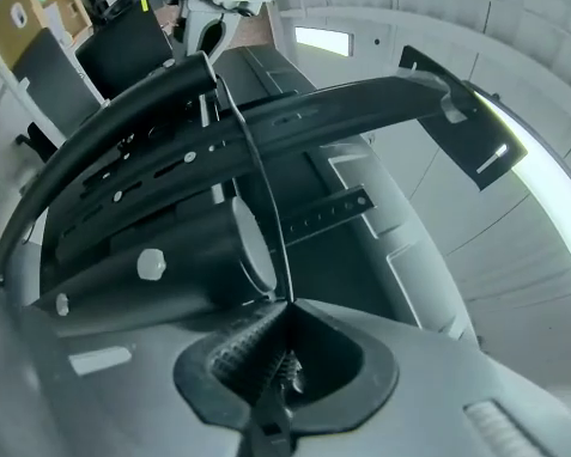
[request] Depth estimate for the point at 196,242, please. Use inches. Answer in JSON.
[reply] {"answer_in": 2.9}
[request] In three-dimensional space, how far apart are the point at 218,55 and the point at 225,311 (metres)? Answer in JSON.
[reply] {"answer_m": 0.321}
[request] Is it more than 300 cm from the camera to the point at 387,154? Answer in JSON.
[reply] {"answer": false}
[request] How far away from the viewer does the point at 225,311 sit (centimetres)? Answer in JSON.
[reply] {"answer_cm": 9.3}
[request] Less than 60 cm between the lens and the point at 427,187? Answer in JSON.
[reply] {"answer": false}
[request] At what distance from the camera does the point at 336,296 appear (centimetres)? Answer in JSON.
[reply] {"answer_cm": 18.8}
